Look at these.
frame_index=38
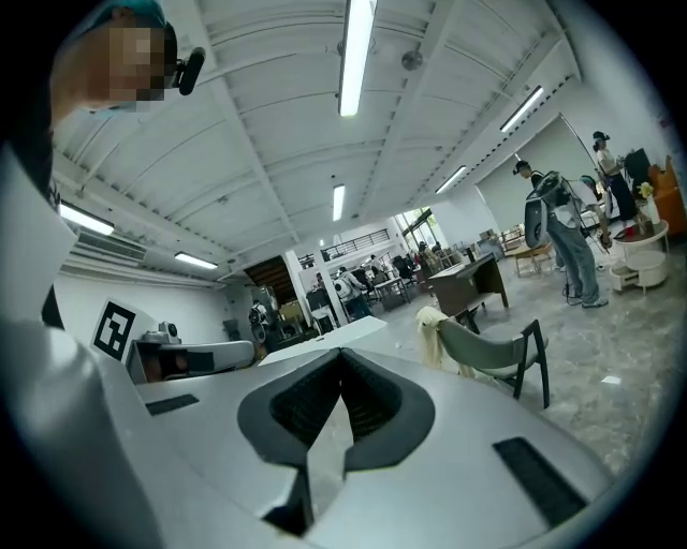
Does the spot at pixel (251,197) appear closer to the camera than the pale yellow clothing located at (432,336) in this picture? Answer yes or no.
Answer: No.
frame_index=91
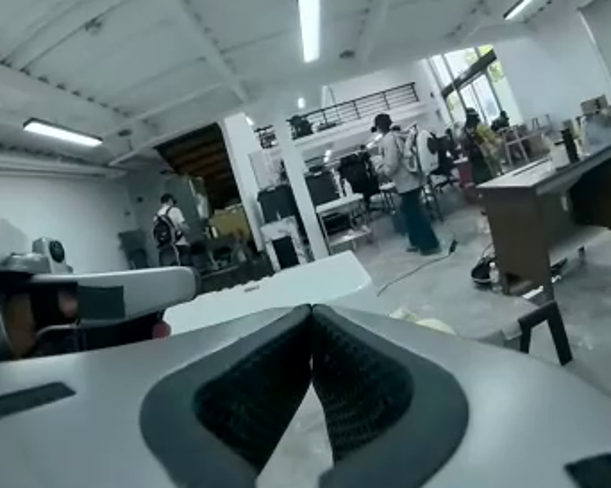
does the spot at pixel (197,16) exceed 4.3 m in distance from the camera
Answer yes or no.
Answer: No.
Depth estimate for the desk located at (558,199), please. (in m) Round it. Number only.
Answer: 1.2
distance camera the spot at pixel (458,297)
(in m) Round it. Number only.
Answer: 1.8
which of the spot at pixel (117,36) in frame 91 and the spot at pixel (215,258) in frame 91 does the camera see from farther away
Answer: spot at pixel (215,258) in frame 91
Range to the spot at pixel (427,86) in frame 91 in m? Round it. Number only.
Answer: 4.2
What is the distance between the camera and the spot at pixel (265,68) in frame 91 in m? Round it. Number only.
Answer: 3.1
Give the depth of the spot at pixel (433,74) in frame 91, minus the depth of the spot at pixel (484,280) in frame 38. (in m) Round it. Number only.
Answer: 2.3
